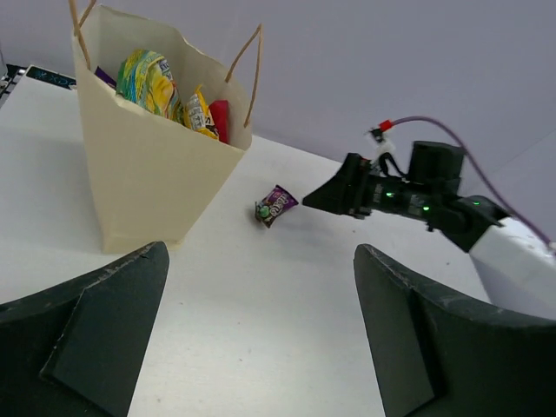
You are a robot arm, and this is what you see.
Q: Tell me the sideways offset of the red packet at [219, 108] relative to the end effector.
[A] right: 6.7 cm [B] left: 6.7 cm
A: B
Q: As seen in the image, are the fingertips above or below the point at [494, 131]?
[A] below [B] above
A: A
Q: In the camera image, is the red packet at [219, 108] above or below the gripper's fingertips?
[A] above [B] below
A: A
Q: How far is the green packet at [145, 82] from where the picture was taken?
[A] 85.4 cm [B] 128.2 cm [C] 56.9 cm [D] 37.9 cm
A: D
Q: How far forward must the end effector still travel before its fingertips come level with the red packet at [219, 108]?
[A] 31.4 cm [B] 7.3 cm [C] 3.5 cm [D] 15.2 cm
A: A
